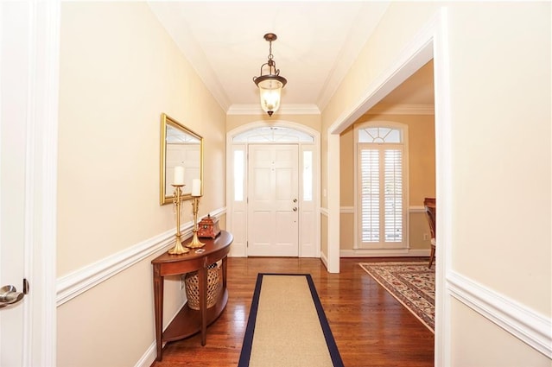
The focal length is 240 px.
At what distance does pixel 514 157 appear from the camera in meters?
0.81

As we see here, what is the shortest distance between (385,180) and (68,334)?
180 inches

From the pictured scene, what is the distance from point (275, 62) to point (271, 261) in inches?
123

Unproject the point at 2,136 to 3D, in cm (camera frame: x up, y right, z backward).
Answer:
(17, -100, -89)

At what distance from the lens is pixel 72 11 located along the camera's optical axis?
1095 mm

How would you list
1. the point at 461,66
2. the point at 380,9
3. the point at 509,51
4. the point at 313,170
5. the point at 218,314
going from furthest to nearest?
the point at 313,170 → the point at 218,314 → the point at 380,9 → the point at 461,66 → the point at 509,51

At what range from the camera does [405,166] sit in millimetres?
4495

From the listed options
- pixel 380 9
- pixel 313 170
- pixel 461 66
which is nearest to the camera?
pixel 461 66

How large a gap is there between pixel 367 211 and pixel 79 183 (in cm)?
430

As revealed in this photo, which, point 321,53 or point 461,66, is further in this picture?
point 321,53

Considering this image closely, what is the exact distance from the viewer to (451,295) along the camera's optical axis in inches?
43.7

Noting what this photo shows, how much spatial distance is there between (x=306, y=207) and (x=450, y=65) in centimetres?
354

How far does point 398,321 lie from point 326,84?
292cm

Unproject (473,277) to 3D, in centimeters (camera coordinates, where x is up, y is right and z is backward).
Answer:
(-38, 80, -98)

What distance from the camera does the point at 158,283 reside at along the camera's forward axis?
1773mm

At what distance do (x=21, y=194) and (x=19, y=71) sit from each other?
1.51 feet

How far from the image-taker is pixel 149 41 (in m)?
1.74

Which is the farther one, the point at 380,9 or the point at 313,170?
the point at 313,170

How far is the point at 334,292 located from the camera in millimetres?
3021

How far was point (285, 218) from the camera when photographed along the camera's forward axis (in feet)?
14.8

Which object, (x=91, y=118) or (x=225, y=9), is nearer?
(x=91, y=118)

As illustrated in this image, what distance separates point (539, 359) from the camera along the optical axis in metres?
0.76

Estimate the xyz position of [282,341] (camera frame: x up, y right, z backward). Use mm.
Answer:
(-1335, 53, -2052)
